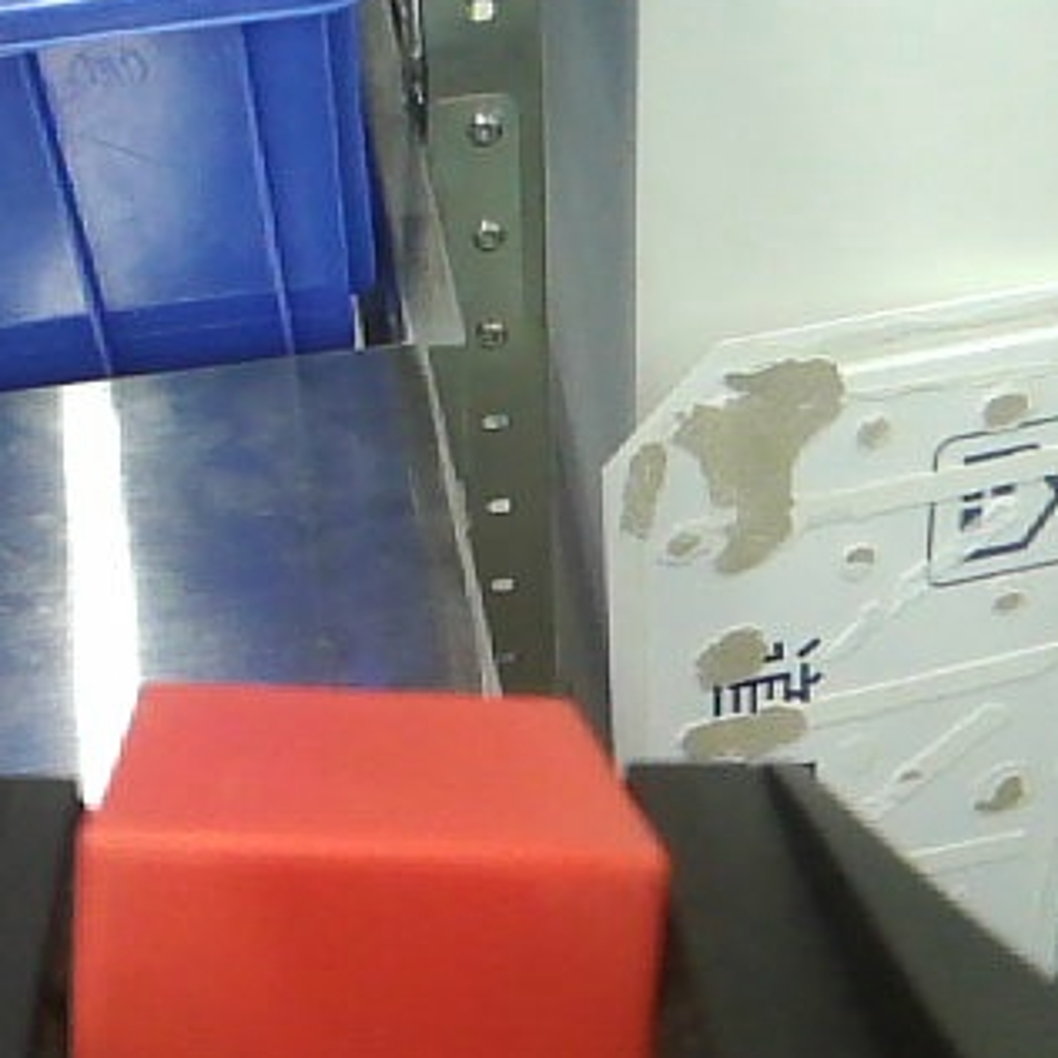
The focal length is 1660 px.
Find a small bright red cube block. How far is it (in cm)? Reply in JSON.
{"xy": [366, 975], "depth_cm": 8.9}
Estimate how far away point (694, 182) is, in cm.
78.0
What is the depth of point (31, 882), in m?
0.104
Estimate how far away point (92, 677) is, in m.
0.442
